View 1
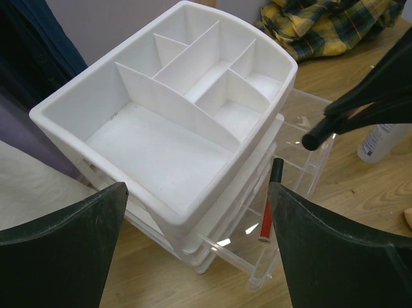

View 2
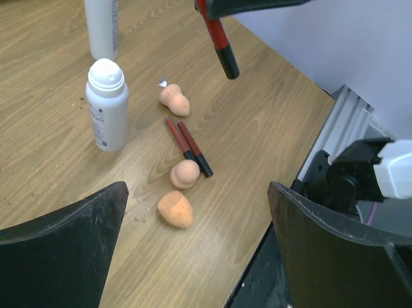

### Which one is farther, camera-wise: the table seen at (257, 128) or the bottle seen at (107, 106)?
The table

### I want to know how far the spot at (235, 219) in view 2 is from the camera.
About 15.2in

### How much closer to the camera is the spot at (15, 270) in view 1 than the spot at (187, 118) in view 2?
14.3in

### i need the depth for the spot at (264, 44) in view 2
About 22.3in

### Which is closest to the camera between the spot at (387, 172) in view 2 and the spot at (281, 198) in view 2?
The spot at (281, 198) in view 2

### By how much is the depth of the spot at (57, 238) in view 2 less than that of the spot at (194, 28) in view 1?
9.6in

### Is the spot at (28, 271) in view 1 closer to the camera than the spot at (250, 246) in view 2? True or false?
True

